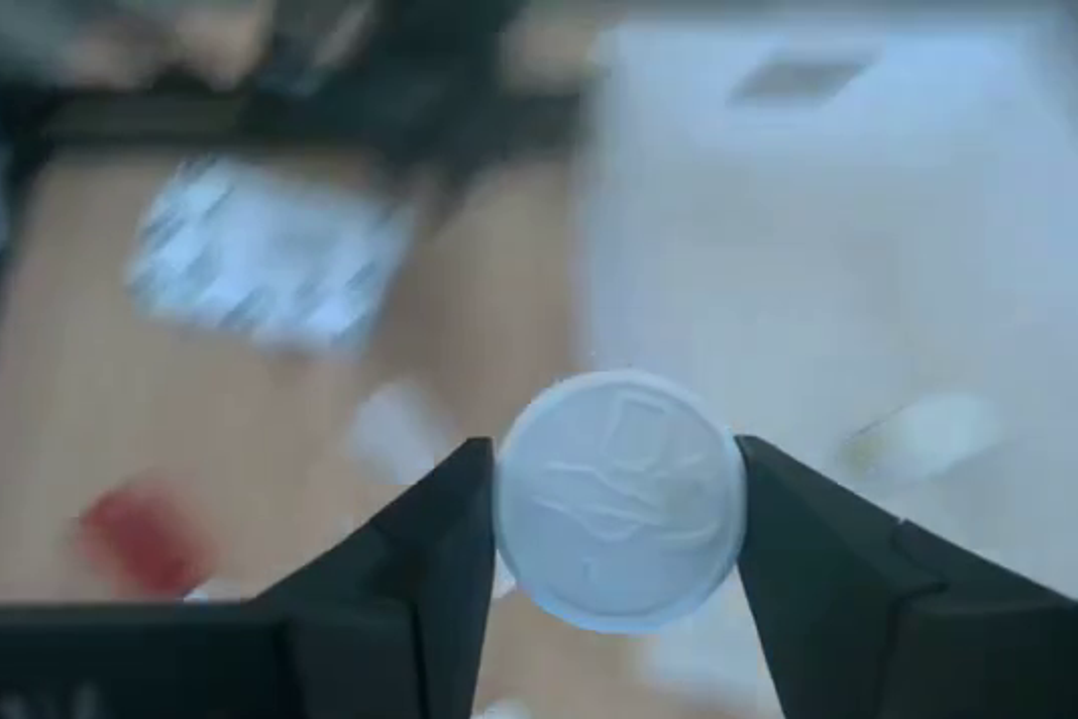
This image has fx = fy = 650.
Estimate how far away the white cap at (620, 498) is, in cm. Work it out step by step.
Real size ≈ 3.7 cm
Opposite edges: (620, 372), (620, 631)
Size in pixels = 631 − 372 = 259 px
Distance from the camera = focal length × real size ÷ size in pixels = 650 × 3.7 ÷ 259 = 9.3 cm
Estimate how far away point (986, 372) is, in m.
0.444
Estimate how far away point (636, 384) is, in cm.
9.4
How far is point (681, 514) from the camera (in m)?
0.091
